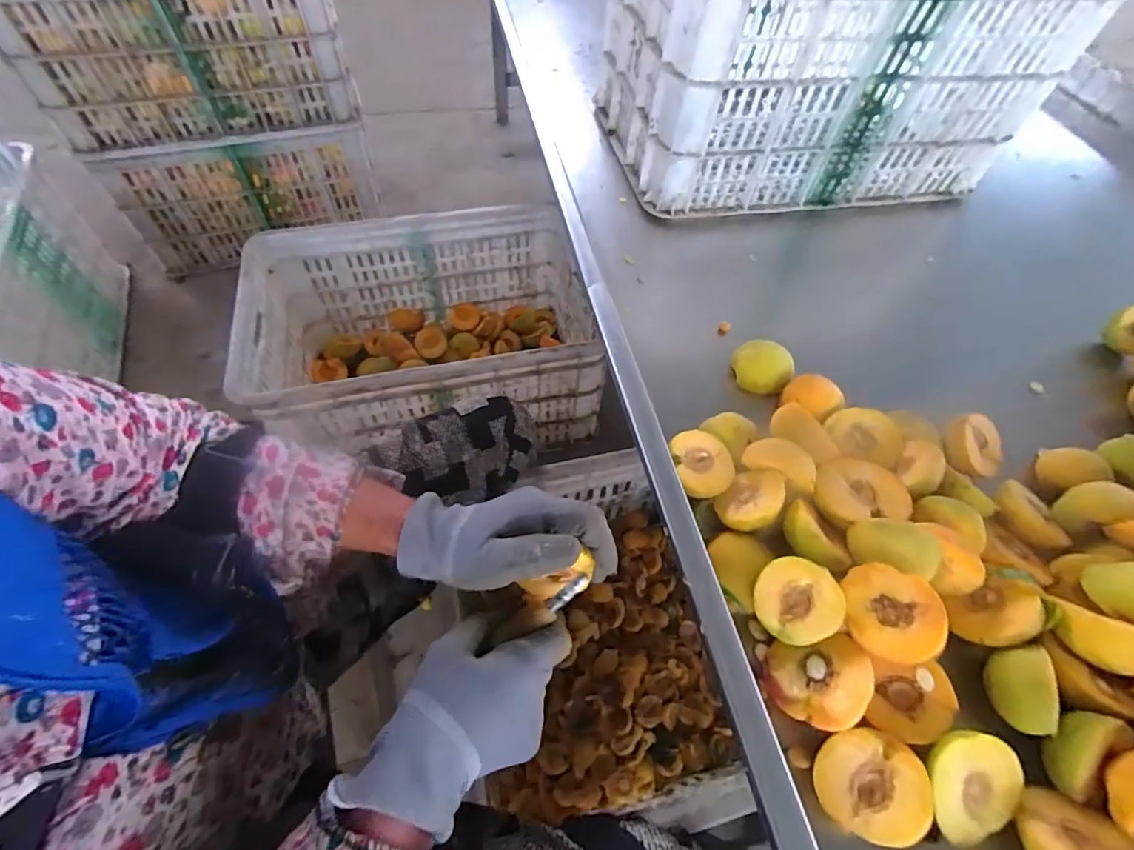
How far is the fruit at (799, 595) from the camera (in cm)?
35.8
